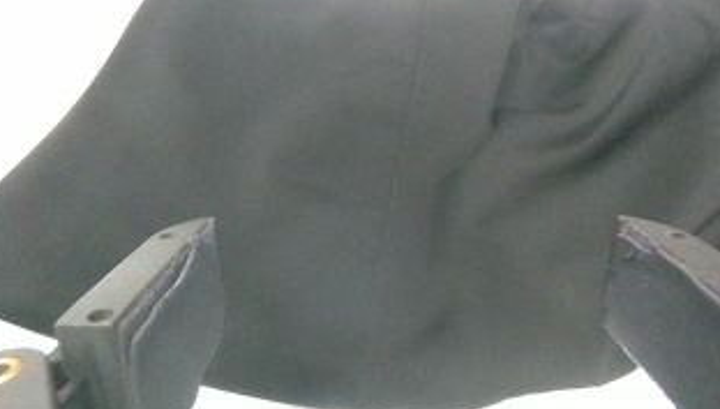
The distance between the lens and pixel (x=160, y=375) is 7.4 centimeters.
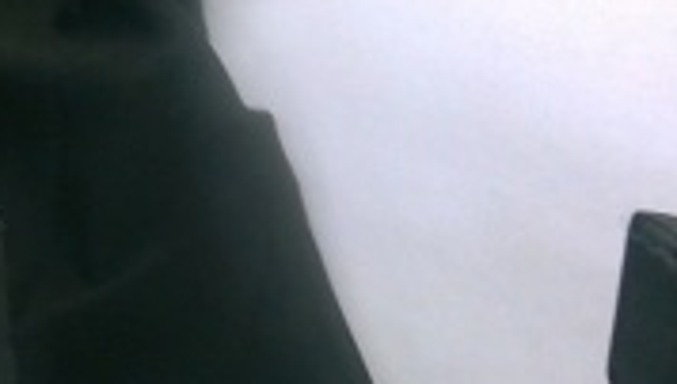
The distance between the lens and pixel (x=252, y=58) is 21.2 centimeters.
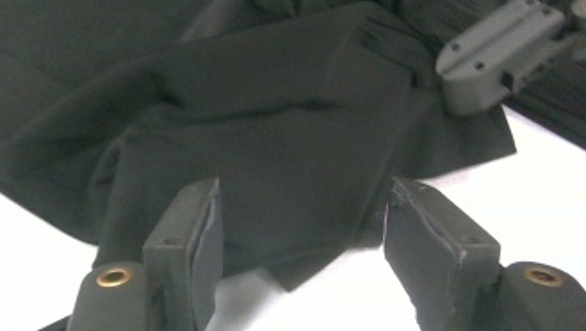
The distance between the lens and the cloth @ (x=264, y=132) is 16.2 centimeters.
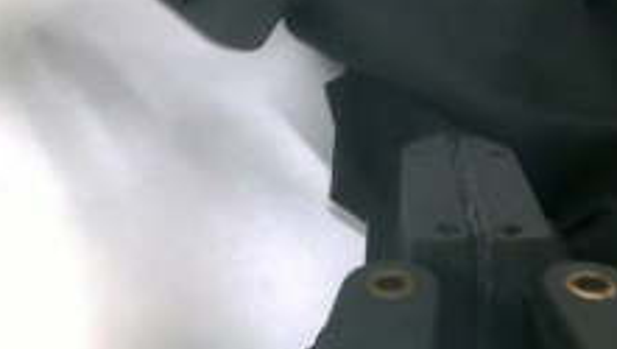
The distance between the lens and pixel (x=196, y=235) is 17.8 centimeters.
